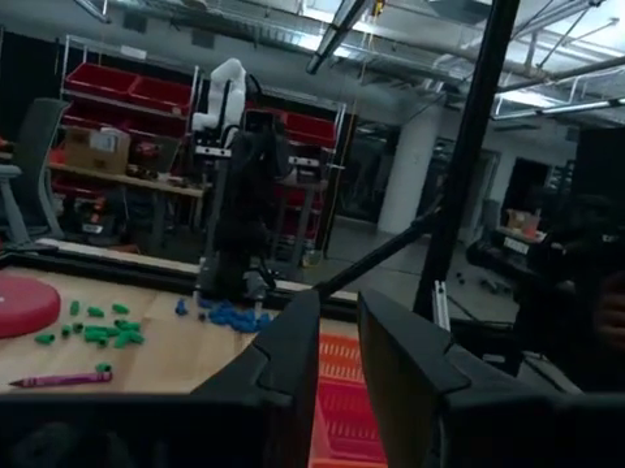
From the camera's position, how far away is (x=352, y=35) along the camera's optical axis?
4737 mm

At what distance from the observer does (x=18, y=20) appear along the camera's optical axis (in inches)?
169.33

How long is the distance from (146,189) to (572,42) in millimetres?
4267

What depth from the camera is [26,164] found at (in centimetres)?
207.9

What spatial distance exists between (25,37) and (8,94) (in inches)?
24.66

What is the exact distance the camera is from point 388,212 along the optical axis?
4997 millimetres

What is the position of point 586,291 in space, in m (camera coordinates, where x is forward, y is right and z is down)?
(0.867, 0.564, 0.119)

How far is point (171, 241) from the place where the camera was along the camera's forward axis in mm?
3532

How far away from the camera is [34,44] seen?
4.131 metres

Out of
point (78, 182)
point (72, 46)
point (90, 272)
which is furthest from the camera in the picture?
point (72, 46)

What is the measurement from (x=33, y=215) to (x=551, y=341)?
235.9 cm

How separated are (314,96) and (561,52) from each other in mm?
2647

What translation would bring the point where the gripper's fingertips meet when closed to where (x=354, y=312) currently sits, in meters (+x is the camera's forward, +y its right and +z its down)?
(0.689, 0.071, 0.129)

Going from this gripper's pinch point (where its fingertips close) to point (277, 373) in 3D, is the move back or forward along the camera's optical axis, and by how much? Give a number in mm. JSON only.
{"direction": "back", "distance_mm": 47}

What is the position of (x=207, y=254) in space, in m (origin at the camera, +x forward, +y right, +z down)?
(0.762, -0.190, 0.037)

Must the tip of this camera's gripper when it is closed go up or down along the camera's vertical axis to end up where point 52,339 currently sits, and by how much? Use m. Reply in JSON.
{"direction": "down", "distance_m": 0.107}

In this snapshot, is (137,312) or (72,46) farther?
(72,46)

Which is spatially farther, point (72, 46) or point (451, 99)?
point (451, 99)

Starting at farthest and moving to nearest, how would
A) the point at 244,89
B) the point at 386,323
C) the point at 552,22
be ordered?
the point at 552,22
the point at 244,89
the point at 386,323

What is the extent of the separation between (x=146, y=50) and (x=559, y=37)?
4.262 meters

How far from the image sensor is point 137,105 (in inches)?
149.03

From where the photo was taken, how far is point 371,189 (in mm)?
4986

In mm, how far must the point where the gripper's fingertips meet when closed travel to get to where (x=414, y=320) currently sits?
28

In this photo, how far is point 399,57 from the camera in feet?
15.850

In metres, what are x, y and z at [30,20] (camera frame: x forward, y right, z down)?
(4.317, -2.930, -2.225)

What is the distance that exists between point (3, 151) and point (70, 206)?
19.54 inches

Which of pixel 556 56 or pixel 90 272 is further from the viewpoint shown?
pixel 556 56
